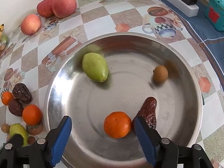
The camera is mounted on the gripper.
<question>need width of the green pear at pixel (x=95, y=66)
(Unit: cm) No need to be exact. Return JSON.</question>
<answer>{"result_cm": 4}</answer>
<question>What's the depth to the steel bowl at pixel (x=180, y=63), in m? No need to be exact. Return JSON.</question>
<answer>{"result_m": 0.15}</answer>
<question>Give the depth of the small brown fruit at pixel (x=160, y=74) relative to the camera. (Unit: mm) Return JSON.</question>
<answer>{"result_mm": 159}</answer>
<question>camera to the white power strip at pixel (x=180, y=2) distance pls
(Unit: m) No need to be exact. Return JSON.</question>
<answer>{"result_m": 0.20}</answer>
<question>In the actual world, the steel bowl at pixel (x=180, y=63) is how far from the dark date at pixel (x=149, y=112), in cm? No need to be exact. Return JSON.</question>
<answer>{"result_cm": 9}</answer>
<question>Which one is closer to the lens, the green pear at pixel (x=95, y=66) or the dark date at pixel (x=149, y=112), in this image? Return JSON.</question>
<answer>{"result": "dark date"}</answer>
